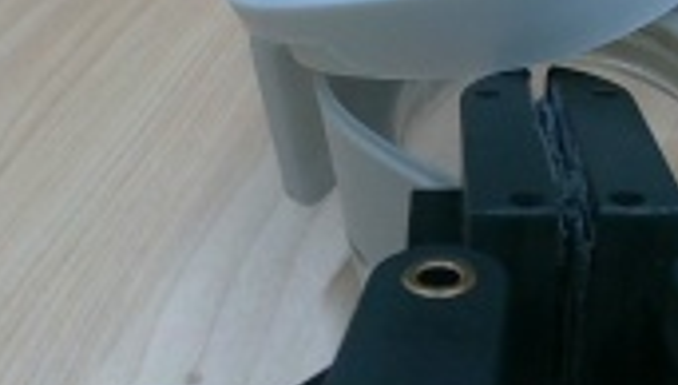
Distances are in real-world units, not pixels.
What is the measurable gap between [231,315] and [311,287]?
2.2 cm

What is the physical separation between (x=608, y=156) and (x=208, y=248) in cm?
18.3

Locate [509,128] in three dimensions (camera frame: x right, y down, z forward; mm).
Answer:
(19, -7, 95)

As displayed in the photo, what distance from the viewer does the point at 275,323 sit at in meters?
0.238

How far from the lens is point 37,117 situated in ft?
1.008

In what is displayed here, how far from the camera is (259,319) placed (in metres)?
0.239

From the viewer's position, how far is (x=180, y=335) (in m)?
0.241

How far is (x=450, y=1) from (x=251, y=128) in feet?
0.626

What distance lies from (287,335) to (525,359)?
6.15 inches

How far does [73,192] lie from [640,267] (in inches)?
9.04

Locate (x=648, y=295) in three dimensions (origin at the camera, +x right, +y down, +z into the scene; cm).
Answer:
(3.0, 1.0, 8.0)

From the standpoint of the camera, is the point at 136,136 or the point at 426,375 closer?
the point at 426,375

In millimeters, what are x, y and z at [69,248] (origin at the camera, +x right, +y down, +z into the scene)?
(-77, 16, 268)

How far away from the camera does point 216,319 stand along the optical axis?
0.794 feet

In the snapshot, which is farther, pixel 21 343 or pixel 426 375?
pixel 21 343

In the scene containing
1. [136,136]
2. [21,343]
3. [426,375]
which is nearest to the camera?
[426,375]

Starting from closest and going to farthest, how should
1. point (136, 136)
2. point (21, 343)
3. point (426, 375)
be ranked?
1. point (426, 375)
2. point (21, 343)
3. point (136, 136)

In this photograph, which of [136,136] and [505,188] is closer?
[505,188]

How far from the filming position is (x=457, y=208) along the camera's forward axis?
0.302 feet

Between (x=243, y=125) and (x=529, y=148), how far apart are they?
8.09 inches

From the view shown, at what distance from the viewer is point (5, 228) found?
0.277 metres

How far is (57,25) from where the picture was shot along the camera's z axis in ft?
1.114

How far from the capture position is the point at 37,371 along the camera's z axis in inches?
9.53
